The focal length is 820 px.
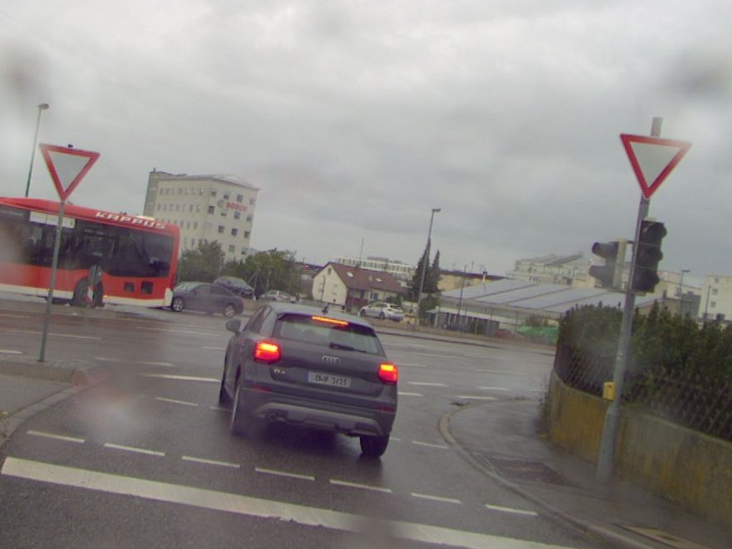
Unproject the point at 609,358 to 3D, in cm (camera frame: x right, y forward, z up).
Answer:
(329, 1182, -112)

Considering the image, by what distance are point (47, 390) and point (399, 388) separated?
13.7 feet

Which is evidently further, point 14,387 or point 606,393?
point 606,393

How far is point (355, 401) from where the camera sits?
28.5 ft

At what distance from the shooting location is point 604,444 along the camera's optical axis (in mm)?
11494

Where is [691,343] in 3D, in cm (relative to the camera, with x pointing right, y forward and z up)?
(390, 1055, -80)

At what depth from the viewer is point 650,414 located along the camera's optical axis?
10.7 metres

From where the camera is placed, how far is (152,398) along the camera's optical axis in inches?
413

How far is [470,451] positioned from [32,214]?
17650mm

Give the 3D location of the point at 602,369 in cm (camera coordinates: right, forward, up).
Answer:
(334, 1230, -131)

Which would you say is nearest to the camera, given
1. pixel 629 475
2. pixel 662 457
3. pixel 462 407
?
pixel 662 457

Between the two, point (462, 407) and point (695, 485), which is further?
point (462, 407)

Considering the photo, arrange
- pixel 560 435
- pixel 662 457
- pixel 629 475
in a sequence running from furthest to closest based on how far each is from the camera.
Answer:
pixel 560 435 > pixel 629 475 > pixel 662 457

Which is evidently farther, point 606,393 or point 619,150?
point 606,393

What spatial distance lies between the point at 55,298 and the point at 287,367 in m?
18.5

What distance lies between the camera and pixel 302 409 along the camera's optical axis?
8.58 m

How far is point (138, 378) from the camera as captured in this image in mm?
12254

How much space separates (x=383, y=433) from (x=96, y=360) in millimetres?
6805

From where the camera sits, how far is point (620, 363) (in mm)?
11309

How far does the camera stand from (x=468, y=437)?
42.0 ft

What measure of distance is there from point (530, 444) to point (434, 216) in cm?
4260

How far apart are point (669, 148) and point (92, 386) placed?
7698 millimetres

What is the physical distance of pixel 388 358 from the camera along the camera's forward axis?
893cm
